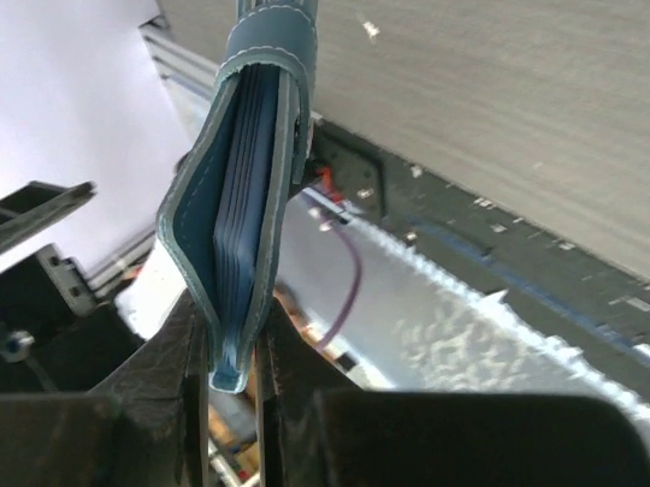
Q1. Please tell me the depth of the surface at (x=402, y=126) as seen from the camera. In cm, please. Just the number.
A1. 37.5

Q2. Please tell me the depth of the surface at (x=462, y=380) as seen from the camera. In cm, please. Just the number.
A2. 57.6

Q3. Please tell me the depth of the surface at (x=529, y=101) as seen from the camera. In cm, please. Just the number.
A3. 28.3

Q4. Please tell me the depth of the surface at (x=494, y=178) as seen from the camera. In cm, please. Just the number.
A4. 34.1

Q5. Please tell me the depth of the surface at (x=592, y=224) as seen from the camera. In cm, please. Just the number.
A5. 30.7

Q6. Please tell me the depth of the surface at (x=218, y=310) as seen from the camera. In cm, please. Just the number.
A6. 10.8

